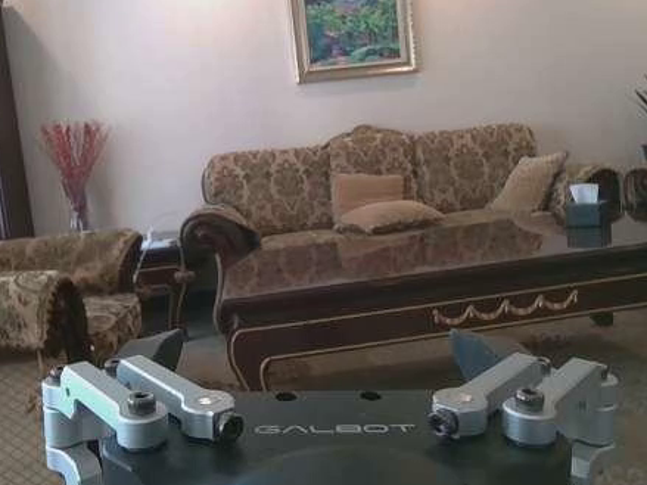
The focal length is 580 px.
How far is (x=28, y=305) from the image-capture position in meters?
1.330

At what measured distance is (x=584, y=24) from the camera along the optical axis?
3.983m

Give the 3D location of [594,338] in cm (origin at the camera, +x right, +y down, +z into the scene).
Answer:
(113.0, 39.8, 252.5)

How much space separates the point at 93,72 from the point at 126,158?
584mm

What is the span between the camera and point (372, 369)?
244.1 cm

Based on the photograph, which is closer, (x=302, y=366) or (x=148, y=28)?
(x=302, y=366)

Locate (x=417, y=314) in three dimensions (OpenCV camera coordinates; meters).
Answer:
(0.279, 0.214, 1.777)

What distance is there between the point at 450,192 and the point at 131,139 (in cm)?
205.0

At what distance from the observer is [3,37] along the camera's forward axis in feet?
11.221

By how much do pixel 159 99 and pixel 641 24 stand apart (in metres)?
3.322

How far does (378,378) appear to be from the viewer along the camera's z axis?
2.343 metres

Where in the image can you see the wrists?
[143, 419]

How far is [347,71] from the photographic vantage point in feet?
12.476

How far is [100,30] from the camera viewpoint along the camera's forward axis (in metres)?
3.556

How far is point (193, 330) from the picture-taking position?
304.1 centimetres

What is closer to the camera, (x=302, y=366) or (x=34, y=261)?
(x=34, y=261)

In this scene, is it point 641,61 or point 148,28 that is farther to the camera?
point 641,61

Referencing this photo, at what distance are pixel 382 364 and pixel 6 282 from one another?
60.91 inches
